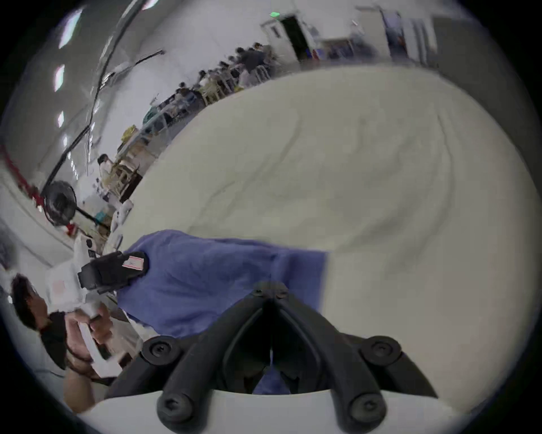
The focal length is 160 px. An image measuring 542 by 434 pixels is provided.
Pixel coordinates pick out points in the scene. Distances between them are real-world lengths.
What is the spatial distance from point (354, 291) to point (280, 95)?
76.7 cm

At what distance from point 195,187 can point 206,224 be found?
15.8 cm

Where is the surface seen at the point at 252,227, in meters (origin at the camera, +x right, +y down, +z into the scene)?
(-0.031, 0.017, 0.266)

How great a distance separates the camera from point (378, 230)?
184mm

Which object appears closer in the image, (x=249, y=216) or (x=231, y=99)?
(x=249, y=216)

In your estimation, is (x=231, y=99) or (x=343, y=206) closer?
(x=343, y=206)

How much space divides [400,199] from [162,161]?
3.530 ft

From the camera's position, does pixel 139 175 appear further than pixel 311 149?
Yes

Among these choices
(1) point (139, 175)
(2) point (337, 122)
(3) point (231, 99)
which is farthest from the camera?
(1) point (139, 175)

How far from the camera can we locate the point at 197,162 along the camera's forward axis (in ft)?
1.66

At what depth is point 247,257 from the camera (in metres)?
0.21

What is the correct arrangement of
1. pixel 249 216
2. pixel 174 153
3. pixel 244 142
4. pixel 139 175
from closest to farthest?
pixel 249 216 → pixel 244 142 → pixel 174 153 → pixel 139 175

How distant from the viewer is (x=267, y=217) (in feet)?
0.87

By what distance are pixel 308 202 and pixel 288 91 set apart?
650mm

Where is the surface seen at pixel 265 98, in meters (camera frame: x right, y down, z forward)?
(-0.026, -0.581, 0.646)

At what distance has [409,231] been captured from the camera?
0.16 metres

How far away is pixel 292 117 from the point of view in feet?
1.38

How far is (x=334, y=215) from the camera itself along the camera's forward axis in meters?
0.22

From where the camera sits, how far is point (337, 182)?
24.6 centimetres

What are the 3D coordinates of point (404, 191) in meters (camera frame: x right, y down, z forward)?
(0.208, -0.041, 0.191)

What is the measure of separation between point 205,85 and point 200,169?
5.28 m

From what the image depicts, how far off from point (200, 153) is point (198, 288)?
49.4cm

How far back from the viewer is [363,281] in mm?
161
